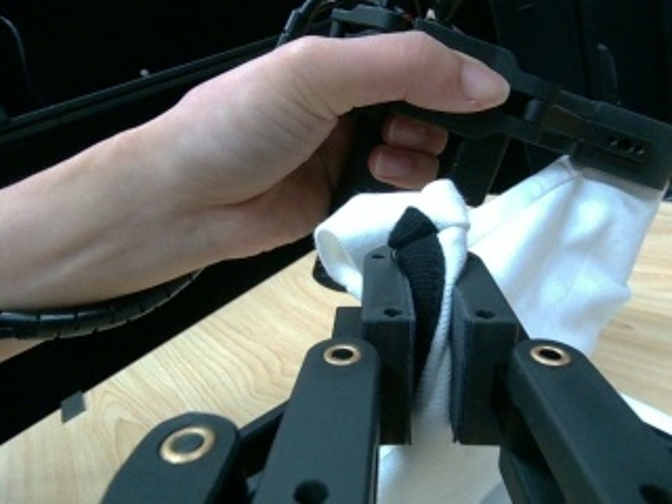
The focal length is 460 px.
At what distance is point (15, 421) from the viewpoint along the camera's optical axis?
0.82m

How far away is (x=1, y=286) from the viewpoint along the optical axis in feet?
0.56

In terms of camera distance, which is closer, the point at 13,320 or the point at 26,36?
the point at 13,320

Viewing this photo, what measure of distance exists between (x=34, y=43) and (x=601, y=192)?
44.10 inches

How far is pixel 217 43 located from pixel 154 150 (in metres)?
1.11

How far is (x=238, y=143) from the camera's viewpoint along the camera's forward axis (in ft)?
0.51

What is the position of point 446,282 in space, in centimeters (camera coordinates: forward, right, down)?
(8.9, 2.2, 0.6)

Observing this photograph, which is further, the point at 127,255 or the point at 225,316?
the point at 225,316

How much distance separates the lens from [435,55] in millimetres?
137

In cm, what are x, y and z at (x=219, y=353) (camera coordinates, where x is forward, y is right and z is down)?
(46.7, -11.5, 10.2)

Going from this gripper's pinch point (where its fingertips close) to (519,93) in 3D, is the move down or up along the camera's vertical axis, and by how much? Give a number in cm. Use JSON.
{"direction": "up", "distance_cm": 5.8}

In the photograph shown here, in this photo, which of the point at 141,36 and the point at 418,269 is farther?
the point at 141,36

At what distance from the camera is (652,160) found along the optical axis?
6.38 inches

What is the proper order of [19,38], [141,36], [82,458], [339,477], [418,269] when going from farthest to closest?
[141,36]
[19,38]
[82,458]
[418,269]
[339,477]

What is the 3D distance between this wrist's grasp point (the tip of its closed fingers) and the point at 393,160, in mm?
89

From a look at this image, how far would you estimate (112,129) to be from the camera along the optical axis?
1025 millimetres

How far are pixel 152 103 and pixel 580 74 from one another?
121.2 centimetres

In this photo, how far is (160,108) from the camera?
107.2 centimetres

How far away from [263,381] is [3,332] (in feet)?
0.81

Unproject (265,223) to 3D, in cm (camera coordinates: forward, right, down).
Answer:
(18.3, -2.7, -1.1)

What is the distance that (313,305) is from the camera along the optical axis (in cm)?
48.8

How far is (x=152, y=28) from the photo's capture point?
1060 millimetres

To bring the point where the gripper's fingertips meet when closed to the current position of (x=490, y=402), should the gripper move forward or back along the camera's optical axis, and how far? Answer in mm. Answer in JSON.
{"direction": "back", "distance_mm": 36}

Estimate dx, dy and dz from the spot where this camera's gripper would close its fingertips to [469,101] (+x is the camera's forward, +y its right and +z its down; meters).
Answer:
(0.029, 0.024, -0.054)

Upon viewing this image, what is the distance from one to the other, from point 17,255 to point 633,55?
1832mm

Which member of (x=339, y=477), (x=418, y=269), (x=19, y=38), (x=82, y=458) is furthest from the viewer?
(x=19, y=38)

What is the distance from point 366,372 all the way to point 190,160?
118 millimetres
